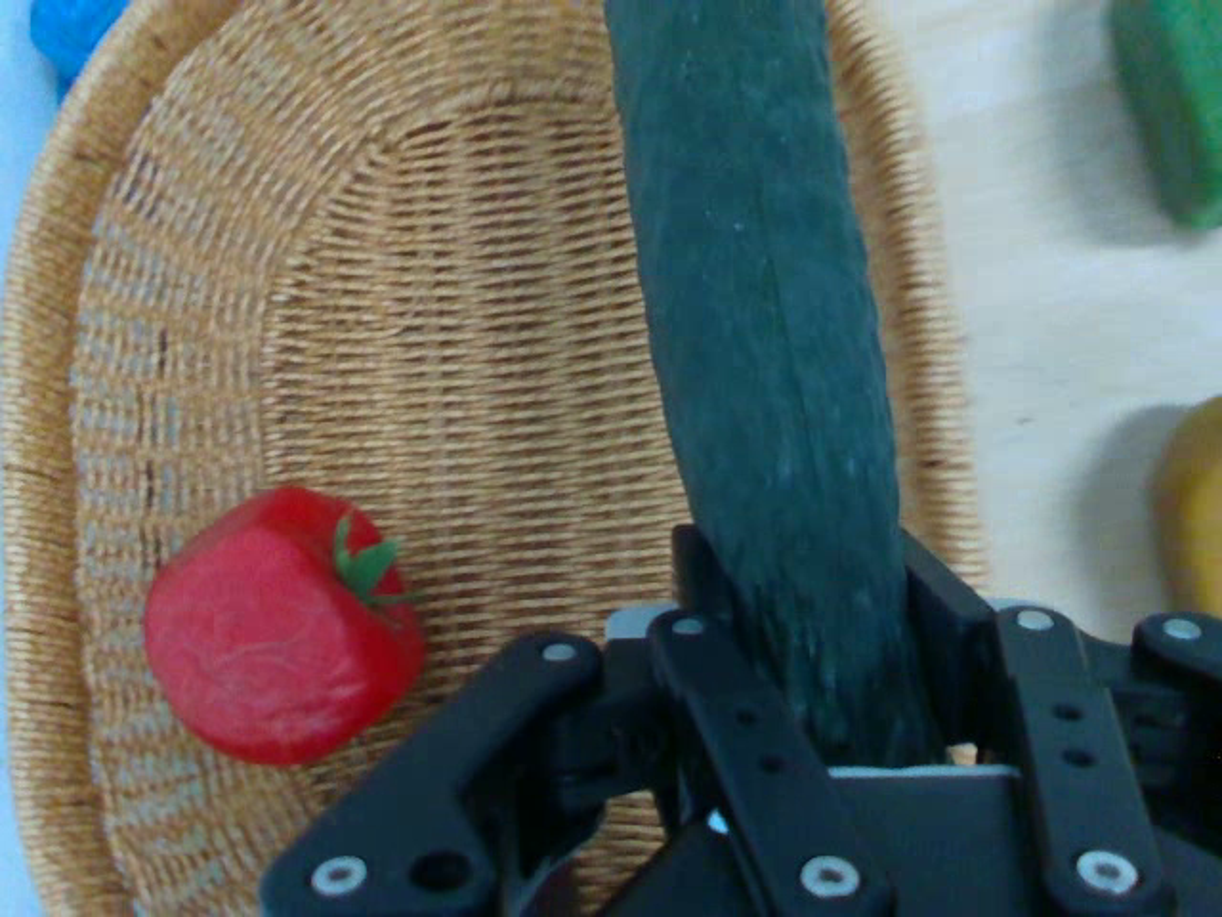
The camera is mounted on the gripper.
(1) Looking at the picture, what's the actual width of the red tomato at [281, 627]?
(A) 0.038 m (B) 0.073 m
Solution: B
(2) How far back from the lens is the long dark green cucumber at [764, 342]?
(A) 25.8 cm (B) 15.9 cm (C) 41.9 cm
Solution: B
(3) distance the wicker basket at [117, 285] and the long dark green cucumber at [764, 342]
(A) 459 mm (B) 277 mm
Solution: B
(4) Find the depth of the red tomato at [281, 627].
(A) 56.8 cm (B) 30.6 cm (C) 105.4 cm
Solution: B
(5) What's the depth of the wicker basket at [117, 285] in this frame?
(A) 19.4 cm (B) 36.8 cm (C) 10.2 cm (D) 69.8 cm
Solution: B
